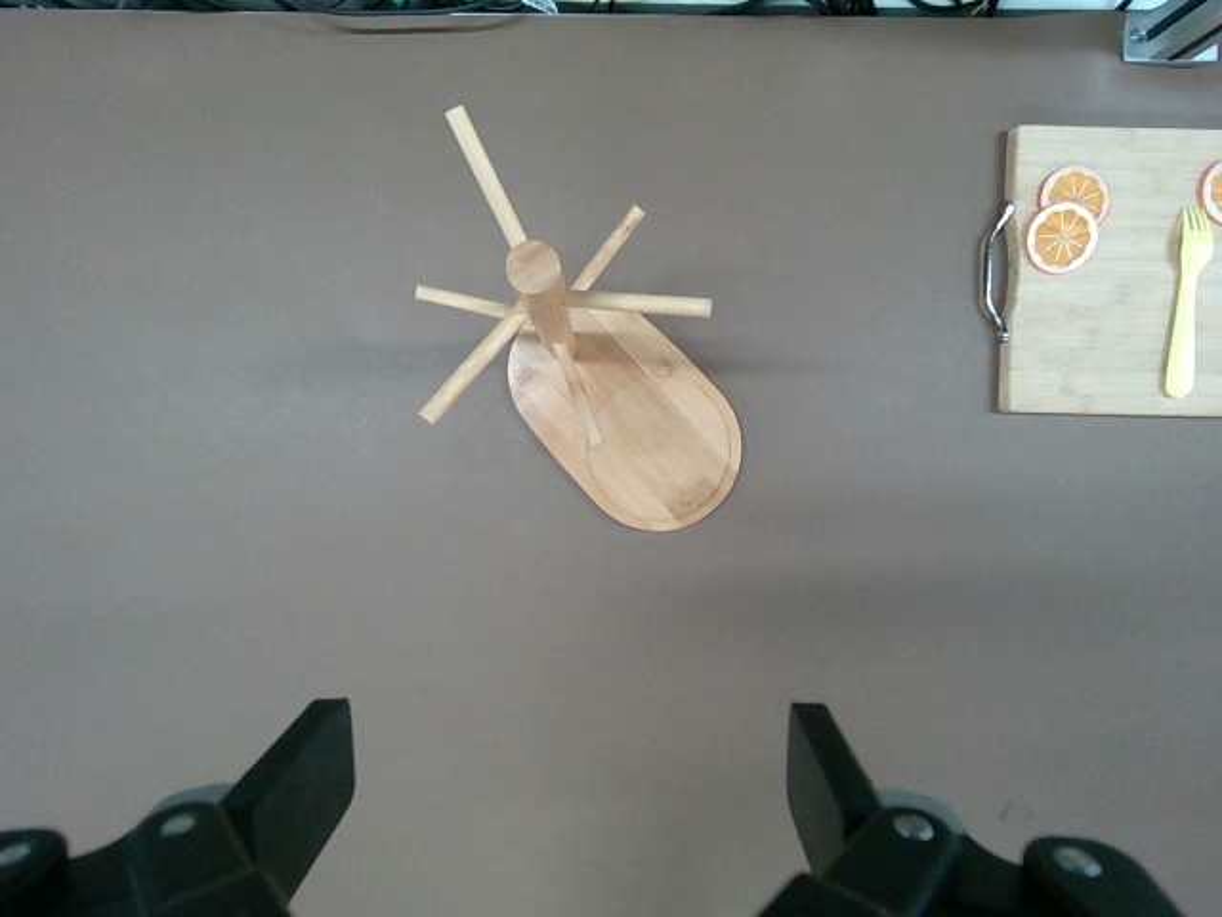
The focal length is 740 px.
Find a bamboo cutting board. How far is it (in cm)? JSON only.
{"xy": [1083, 352], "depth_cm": 61.6}
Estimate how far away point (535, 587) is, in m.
0.625
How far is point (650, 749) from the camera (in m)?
0.635
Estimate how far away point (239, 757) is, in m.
0.623
